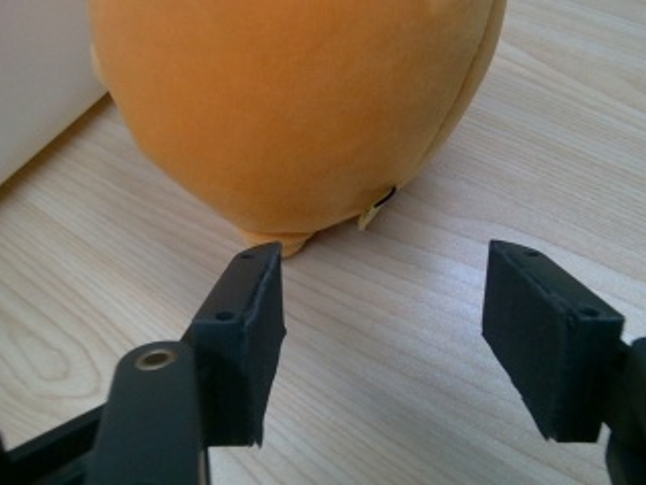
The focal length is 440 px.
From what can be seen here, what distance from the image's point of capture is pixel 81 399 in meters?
0.15

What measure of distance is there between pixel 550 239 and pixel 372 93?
0.11 m

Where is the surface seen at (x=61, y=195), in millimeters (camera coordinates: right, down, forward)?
(-114, -21, 198)

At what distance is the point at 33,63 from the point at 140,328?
115 mm

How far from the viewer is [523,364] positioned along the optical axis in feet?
0.27

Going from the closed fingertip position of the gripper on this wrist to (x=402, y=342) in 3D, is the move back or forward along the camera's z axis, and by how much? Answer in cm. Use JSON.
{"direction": "forward", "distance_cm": 4.1}

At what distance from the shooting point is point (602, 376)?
2.74 inches

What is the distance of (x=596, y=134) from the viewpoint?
0.19 meters

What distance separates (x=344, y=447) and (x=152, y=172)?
0.14 m

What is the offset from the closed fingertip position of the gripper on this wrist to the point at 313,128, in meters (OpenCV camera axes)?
(-0.017, -0.034, -0.005)

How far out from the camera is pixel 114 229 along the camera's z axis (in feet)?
0.61

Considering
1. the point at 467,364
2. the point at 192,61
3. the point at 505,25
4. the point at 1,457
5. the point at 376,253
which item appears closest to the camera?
the point at 1,457

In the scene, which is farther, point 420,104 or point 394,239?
point 394,239

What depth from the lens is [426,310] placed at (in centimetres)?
15.7

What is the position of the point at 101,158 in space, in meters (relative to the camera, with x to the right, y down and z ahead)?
(-0.101, -0.038, 0.206)

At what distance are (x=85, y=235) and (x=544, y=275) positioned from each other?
175mm

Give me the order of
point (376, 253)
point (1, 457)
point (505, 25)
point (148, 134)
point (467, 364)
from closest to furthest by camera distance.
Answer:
1. point (1, 457)
2. point (148, 134)
3. point (467, 364)
4. point (376, 253)
5. point (505, 25)

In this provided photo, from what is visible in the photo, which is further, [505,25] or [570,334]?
[505,25]

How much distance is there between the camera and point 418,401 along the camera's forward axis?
142 mm

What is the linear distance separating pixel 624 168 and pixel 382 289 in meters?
0.12

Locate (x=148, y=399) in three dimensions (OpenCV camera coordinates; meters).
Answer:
(-0.023, 0.021, 0.059)

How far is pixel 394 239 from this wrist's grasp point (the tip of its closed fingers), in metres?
0.06

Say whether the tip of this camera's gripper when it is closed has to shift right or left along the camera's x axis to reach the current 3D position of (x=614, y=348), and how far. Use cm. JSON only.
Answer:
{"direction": "right", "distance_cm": 3.2}

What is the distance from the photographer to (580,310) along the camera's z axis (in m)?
0.07

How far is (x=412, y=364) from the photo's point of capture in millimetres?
148

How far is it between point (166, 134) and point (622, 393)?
11.6 centimetres

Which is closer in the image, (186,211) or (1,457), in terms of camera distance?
(1,457)
